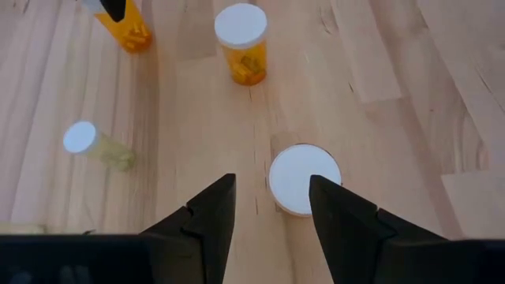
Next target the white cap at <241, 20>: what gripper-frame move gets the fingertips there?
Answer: Left: 0.022 m, up: 0.081 m, forward: 0.139 m
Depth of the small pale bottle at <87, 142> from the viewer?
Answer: About 0.191 m
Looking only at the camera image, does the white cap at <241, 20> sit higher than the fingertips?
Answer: Yes
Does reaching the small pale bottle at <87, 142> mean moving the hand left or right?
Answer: Left
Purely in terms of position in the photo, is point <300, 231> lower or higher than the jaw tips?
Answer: Lower
